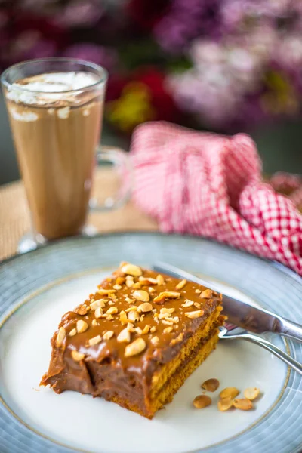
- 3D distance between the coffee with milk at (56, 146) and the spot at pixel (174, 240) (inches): 4.1
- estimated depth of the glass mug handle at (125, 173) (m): 0.693
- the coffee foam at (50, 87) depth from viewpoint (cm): 57.2
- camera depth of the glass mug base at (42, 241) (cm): 62.9
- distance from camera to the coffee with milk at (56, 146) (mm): 581
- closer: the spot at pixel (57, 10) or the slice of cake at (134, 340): slice of cake at (134, 340)
